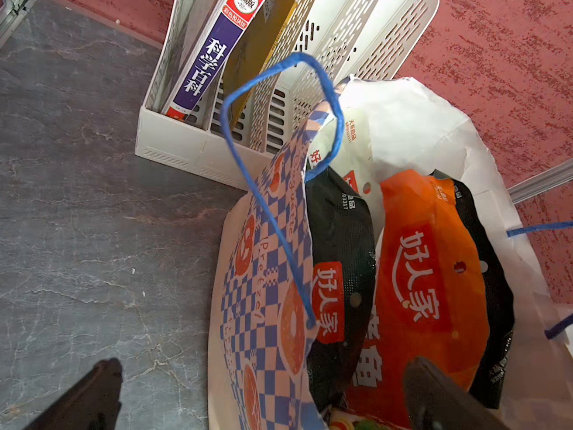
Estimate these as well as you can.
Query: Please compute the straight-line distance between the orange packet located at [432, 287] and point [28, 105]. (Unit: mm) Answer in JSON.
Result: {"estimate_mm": 492}
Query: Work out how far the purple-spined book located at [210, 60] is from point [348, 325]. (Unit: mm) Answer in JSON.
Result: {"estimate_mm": 286}
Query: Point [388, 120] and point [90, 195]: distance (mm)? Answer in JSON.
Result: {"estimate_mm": 348}
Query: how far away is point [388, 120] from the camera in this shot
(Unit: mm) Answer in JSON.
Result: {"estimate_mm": 264}
